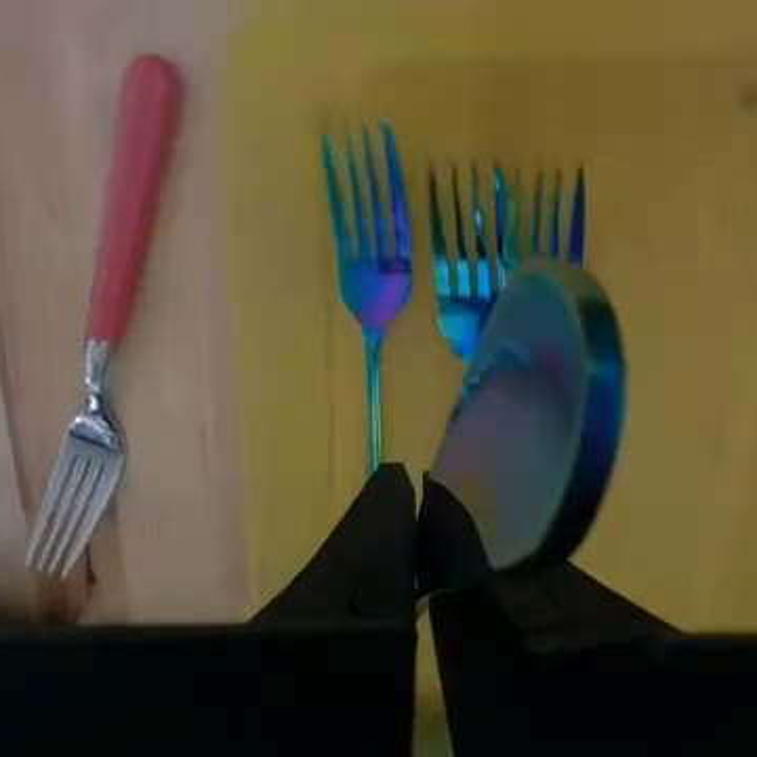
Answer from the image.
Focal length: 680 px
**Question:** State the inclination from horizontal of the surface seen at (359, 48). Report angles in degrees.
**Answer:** Roughly 1°.

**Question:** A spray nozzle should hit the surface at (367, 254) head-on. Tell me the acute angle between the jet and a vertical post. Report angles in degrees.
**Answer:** Roughly 10°.

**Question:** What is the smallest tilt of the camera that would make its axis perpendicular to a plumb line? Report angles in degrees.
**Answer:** Roughly 70°.

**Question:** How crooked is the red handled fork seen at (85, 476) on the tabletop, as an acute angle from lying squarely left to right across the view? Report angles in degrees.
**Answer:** Roughly 69°.

